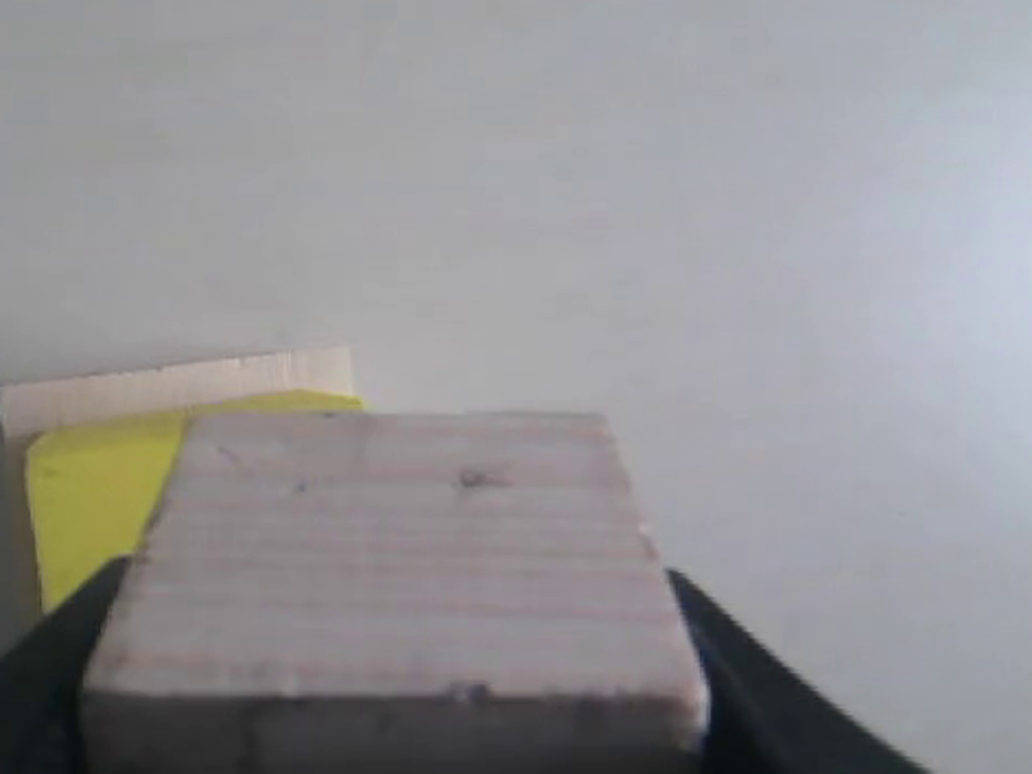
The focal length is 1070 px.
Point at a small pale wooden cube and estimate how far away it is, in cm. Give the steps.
Location: (394, 689)
Edges: (88, 671), (698, 671)
Size in pixels = 698 - 88 = 610 px
Real size ≈ 4.7 cm
Depth = focal length × real size / size in pixels = 1070 × 4.7 / 610 = 8.2 cm
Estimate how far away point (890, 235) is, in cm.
38.4
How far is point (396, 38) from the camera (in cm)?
34.1
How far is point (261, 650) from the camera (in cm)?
8.4
